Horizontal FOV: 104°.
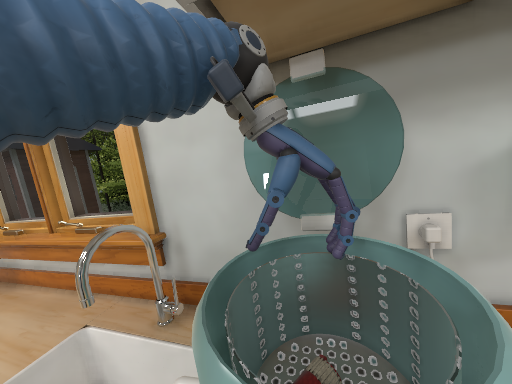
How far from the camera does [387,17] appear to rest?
40.0 centimetres

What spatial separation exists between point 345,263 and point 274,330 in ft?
0.598

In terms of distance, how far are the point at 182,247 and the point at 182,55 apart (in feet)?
2.206

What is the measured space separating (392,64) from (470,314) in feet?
1.549

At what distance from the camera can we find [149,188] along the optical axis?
27.97 inches

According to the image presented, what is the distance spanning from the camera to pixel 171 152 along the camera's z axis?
0.662 metres

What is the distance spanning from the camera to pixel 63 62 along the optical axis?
0.104 meters

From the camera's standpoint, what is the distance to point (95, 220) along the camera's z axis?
932mm

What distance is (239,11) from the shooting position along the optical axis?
0.331 m

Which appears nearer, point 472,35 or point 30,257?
point 472,35

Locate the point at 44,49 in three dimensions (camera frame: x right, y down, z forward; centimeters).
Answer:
(-10.4, -7.0, 9.9)

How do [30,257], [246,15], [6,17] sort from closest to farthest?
[6,17] → [246,15] → [30,257]

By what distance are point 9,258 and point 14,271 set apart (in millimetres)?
76

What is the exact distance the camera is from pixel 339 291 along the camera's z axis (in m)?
0.372

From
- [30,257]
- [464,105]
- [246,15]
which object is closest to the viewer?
[246,15]

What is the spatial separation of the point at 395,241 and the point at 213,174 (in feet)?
1.724

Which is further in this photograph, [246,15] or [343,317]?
[343,317]

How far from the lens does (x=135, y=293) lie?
0.812 meters

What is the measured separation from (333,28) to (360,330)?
58.5 cm

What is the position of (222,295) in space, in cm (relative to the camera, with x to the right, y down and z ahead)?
(-5.3, 16.3, 31.7)

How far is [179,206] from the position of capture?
691mm

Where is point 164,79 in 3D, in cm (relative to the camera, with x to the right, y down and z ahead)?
(-6.7, -8.3, 14.9)

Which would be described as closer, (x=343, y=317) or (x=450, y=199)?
(x=343, y=317)
